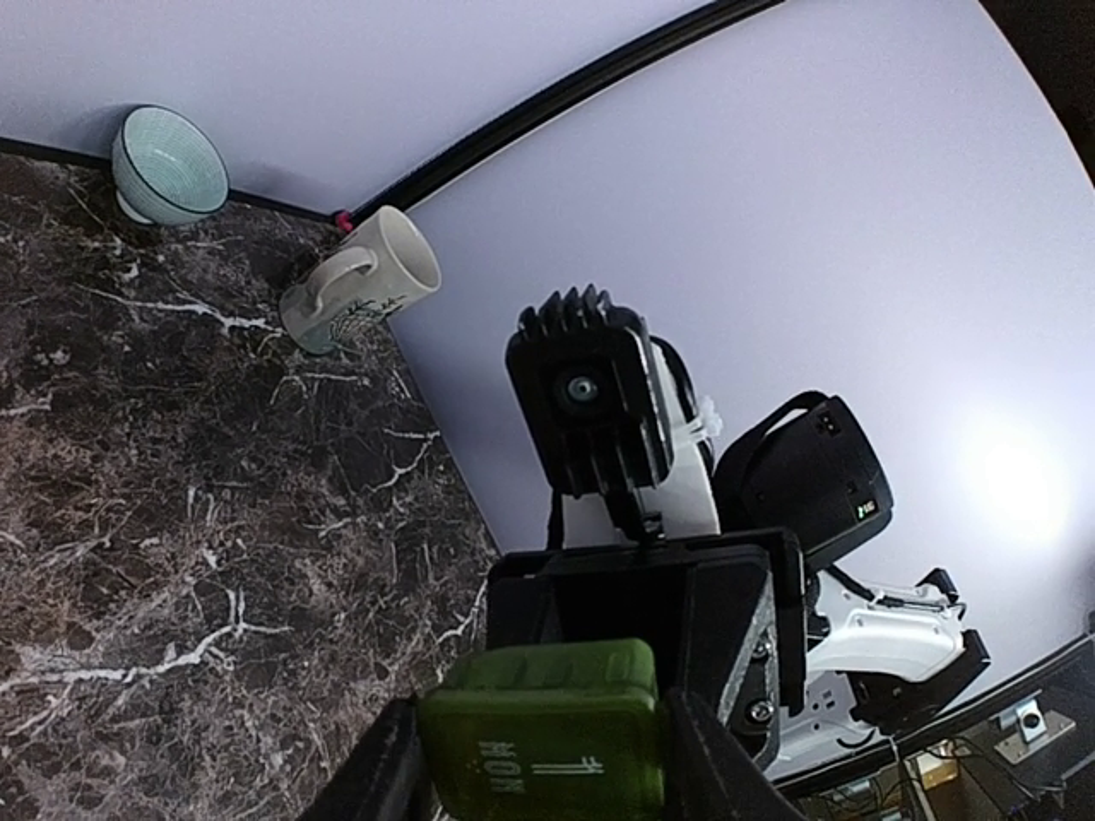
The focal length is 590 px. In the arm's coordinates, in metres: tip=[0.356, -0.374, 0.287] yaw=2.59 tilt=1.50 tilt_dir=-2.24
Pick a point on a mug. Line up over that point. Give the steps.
Mug: pixel (382, 269)
Where the gripper would land: (52, 792)
Gap right in the picture: about -0.027 m (measured in the arm's xy plane; from this camera angle, the point appears right of the landing spot)
Gap up in the picture: about 0.414 m
Picture right, in the arm's axes = (cos(yaw), sin(yaw)) = (cos(2.59), sin(2.59)) = (-0.852, 0.524)
Picture up, in the arm's axes = (-sin(yaw), cos(yaw)) = (-0.524, -0.852)
Move = gap right * picture right + gap up * picture up = -0.027 * (-0.852, 0.524) + 0.414 * (-0.524, -0.852) = (-0.194, -0.367) m
New position = tip + move = (0.356, -0.374) + (-0.194, -0.367) = (0.162, -0.741) m
Distance to move = sqrt((-0.194)^2 + (-0.367)^2) = 0.415 m
Lined up before the move (within 0.02 m)? 0.415 >= 0.02, so no
